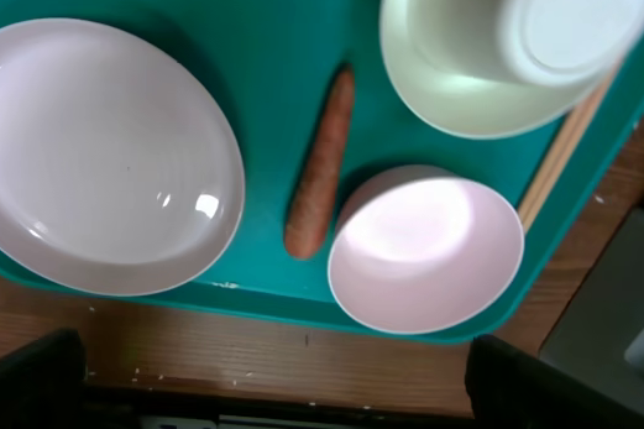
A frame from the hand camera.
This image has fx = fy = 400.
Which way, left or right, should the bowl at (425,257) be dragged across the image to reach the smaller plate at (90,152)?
Left
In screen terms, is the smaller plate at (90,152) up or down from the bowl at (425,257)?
Up
